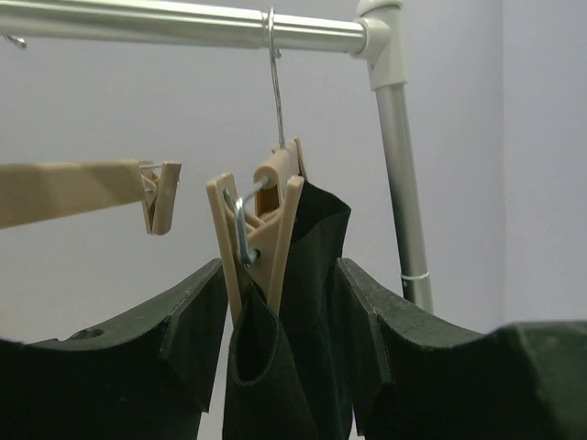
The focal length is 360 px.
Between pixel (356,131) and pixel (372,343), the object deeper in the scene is pixel (356,131).
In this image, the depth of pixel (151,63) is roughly 37 centimetres.
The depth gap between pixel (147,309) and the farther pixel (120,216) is 28 centimetres.
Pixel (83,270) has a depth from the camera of 36 centimetres.
